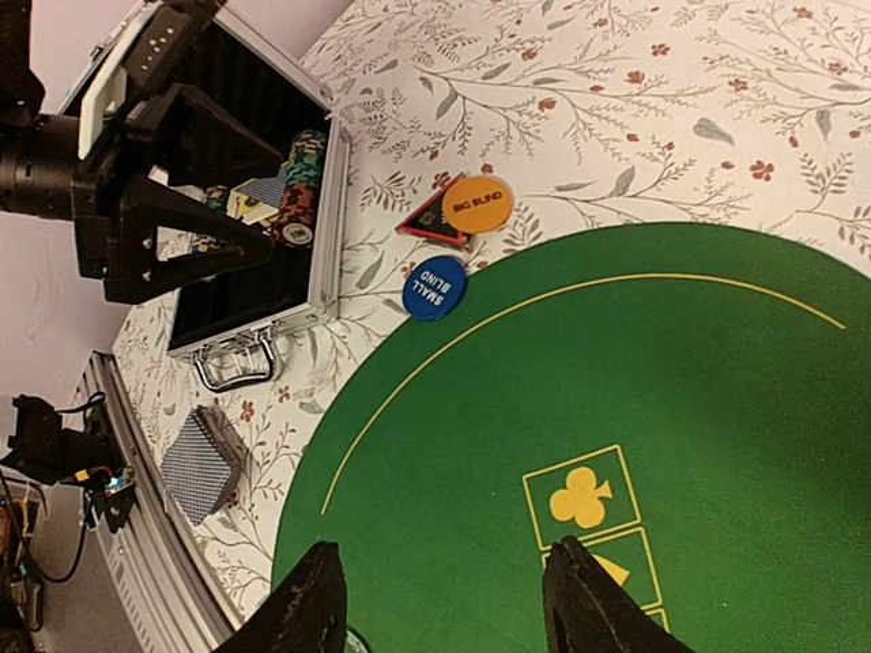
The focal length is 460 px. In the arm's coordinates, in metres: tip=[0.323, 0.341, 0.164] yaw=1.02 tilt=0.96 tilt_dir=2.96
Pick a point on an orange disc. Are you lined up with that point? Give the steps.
Orange disc: at (479, 203)
Going straight down, the gripper lands at: (581, 531)
Offset right in the image ≈ -0.039 m
Offset up in the image ≈ 0.215 m
Image right, in the arm's axes = (cos(yaw), sin(yaw)) = (cos(1.02), sin(1.02)) = (0.523, 0.852)
Image up, in the arm's axes = (-sin(yaw), cos(yaw)) = (-0.852, 0.523)
Move = offset right × image right + offset up × image up = -0.039 × (0.523, 0.852) + 0.215 × (-0.852, 0.523) = (-0.204, 0.079) m
Target = tip + move = (0.323, 0.341) + (-0.204, 0.079) = (0.119, 0.420) m
Length of the move = √((-0.204)² + 0.079²) = 0.219 m
Lined up (within 0.02 m)? 0.219 ≥ 0.02, so no
